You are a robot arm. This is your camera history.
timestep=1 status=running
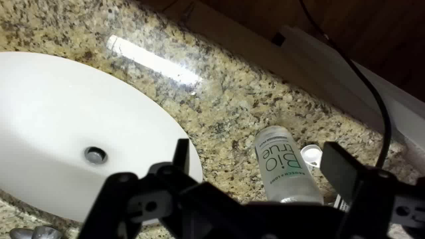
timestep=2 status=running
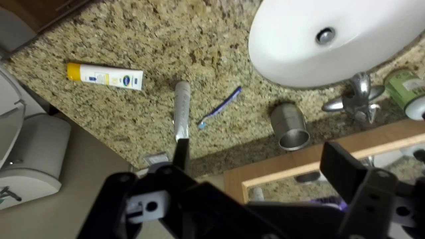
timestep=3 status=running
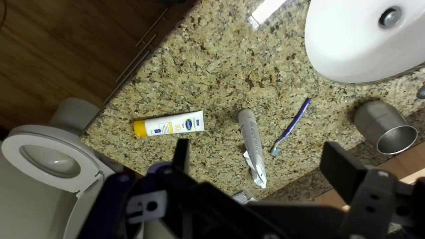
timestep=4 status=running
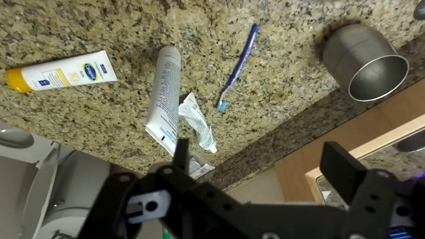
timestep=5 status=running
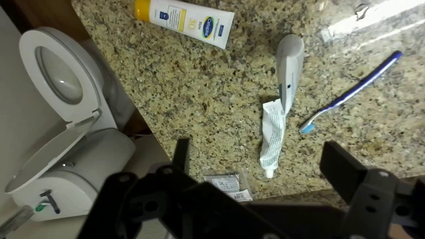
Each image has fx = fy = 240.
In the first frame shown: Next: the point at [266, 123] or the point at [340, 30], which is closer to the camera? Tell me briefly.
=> The point at [266, 123] sits closer.
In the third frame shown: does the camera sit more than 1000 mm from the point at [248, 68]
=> no
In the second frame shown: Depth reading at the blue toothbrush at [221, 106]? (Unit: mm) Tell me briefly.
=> I'd say 675 mm.
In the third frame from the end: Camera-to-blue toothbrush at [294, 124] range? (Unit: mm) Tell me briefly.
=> Somewhere near 600 mm.
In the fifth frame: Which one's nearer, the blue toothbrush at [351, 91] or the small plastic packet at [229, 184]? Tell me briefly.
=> Going with the blue toothbrush.
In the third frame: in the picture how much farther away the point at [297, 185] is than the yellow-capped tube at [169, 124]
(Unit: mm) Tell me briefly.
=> About 164 mm further away.
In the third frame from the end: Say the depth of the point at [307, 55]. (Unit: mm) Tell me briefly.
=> Somewhere near 505 mm.
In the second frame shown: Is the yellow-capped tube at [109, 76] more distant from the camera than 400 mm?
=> yes
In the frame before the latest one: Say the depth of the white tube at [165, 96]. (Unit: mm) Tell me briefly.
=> Around 311 mm.
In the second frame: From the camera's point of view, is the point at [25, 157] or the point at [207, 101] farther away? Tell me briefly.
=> The point at [25, 157] is more distant.
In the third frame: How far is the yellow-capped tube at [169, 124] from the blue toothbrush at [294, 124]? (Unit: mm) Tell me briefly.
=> Roughly 305 mm.
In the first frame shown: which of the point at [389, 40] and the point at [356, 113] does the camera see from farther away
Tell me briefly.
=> The point at [389, 40] is the more distant one.
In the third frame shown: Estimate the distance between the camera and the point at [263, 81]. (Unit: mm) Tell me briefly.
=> I'd estimate 534 mm.
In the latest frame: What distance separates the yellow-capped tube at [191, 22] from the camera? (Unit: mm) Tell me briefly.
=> 399 mm.
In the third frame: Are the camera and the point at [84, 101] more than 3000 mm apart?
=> no
